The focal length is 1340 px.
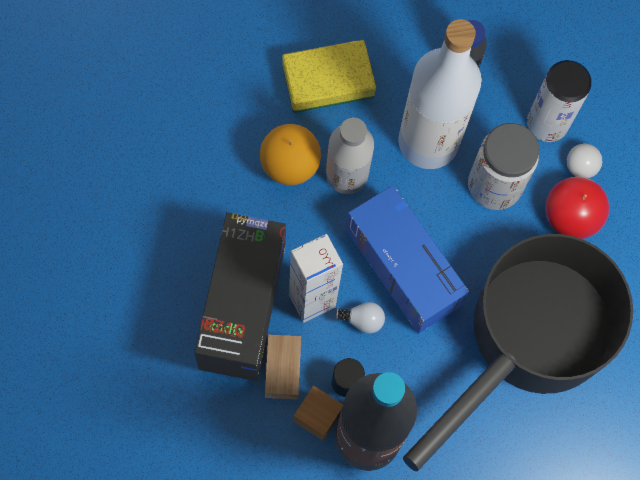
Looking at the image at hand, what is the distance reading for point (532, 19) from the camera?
172.3 centimetres

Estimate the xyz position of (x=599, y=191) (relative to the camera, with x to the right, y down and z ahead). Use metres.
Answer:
(0.331, -0.057, 1.588)

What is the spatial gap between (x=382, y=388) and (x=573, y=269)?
441mm

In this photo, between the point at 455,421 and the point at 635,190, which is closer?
the point at 455,421

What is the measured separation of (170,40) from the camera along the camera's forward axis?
5.570 ft

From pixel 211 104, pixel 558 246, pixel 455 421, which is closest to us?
pixel 455 421

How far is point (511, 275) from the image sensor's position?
161.5cm

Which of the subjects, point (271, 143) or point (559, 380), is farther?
point (271, 143)

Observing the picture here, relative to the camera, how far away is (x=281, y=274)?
5.285 ft

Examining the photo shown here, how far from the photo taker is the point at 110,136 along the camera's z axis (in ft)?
5.43

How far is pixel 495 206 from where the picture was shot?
5.335ft

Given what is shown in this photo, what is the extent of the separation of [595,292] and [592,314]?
2.8 cm

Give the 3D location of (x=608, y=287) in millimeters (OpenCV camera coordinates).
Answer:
(338, 56, 1575)

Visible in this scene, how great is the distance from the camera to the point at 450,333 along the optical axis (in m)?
1.60

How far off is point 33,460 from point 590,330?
2.193ft

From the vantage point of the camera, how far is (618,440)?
1.56 metres

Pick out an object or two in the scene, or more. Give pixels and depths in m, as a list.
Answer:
- ball (584, 160): 1.623 m
- bottle (441, 100): 1.470 m

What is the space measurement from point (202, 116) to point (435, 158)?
0.966ft
